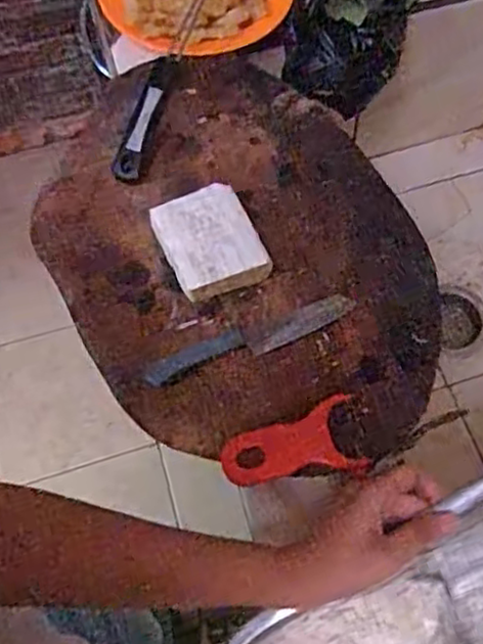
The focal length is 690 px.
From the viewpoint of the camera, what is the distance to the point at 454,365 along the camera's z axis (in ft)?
2.97

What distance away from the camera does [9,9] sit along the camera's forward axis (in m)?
1.35

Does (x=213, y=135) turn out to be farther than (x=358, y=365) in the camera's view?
Yes

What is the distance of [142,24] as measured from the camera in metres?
0.75

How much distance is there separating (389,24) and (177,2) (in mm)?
236

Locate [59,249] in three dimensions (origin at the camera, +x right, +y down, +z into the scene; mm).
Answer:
(-161, -65, 635)

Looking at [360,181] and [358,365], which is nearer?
[358,365]

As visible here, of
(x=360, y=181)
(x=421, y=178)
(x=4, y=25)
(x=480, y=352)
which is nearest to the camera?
(x=360, y=181)

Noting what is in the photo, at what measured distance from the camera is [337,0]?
0.74 meters

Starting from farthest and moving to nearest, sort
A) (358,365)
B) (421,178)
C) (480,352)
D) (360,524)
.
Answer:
(421,178) > (480,352) > (358,365) > (360,524)

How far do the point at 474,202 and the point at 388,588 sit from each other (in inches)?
26.09

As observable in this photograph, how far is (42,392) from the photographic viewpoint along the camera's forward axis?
150.0 centimetres

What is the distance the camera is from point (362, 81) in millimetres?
779

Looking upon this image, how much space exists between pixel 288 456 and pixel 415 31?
56.0cm

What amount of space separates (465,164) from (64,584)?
32.93 inches

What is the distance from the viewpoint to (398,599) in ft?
1.61

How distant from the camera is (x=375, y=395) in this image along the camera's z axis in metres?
0.56

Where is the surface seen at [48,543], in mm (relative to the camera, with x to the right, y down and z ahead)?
(-106, 123, 406)

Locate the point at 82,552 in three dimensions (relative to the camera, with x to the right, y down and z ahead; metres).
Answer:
(-0.090, 0.132, 0.417)

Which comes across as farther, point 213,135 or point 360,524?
point 213,135

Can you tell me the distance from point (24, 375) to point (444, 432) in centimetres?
97.0

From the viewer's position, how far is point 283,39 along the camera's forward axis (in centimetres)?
76.0

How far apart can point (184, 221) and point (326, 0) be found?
1.095ft
